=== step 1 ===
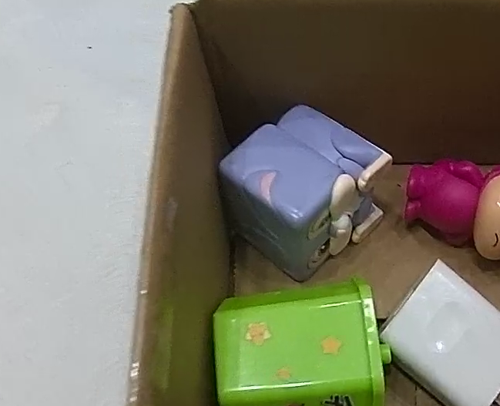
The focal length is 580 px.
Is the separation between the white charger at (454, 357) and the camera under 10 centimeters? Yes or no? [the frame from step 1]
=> No
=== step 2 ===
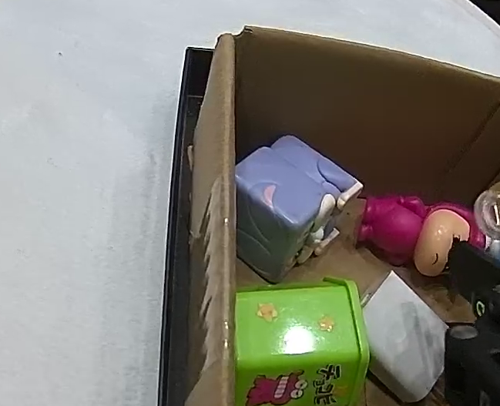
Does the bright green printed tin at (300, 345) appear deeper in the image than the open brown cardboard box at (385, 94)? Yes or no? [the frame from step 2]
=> No
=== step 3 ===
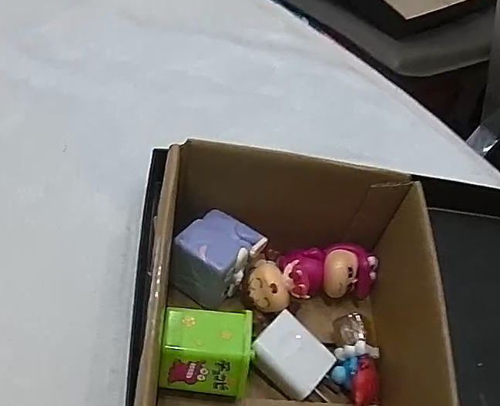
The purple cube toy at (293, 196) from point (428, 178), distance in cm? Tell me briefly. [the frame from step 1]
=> Approximately 5.5 centimeters.
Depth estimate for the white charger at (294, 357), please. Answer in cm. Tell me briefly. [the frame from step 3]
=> It's about 32.8 centimeters away.
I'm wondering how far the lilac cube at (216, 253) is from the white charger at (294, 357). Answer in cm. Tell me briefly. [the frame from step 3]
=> About 7.7 centimeters.
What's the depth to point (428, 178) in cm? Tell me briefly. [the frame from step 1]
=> It's roughly 20.2 centimeters from the lens.
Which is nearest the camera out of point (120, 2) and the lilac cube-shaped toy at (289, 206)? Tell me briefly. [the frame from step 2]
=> The lilac cube-shaped toy at (289, 206) is closest.
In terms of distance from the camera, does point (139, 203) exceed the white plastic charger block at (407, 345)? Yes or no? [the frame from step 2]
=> Yes
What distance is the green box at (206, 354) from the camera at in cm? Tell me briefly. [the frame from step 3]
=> Maybe 29.4 centimeters.
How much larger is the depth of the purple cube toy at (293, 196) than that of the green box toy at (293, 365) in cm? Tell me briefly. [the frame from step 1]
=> Estimated 2.7 centimeters.
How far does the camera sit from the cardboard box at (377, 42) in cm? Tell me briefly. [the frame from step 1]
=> Its depth is about 18.0 centimeters.
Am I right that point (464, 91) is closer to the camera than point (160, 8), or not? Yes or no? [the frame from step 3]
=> No
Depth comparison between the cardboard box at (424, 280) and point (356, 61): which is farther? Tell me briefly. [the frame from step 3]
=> That's point (356, 61).
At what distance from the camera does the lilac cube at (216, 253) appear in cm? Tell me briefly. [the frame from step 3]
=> It's 33.6 centimeters away.
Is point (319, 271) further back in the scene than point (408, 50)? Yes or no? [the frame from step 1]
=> Yes
